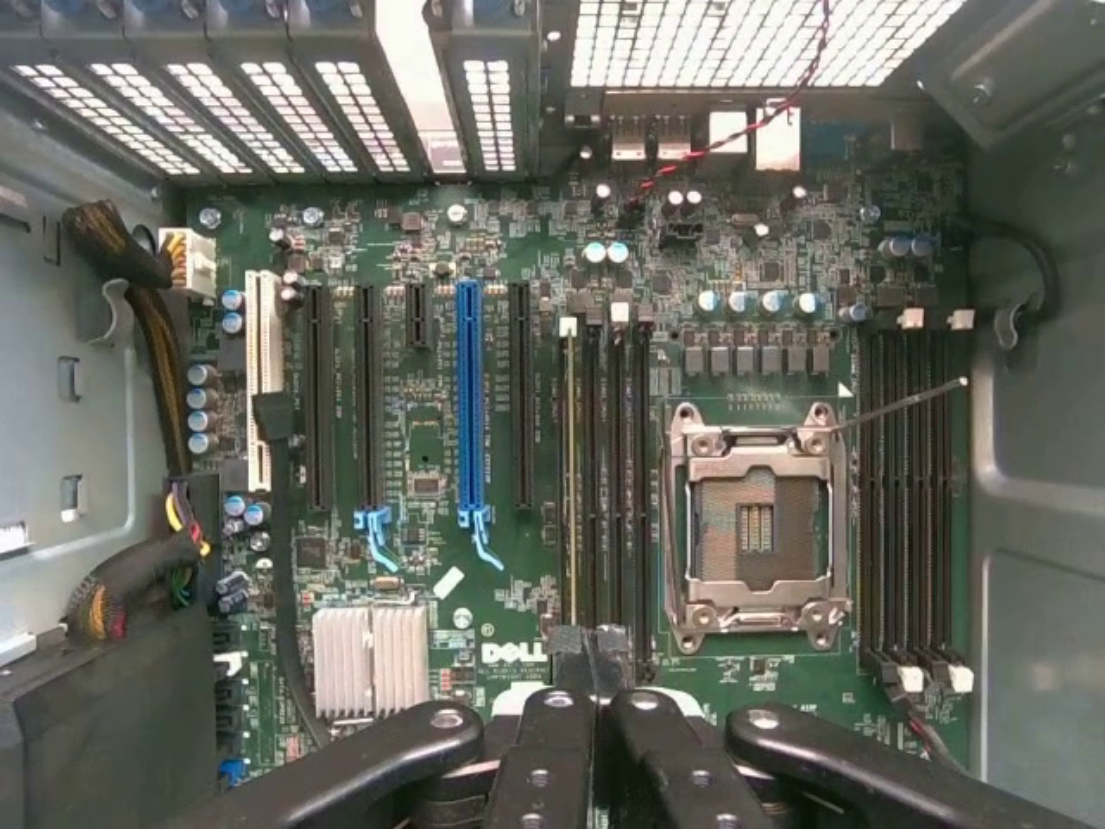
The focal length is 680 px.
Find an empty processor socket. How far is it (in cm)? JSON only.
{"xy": [757, 529], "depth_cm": 27.8}
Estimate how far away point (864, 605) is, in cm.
27.9
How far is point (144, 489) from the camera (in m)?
0.256
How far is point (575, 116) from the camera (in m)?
0.252
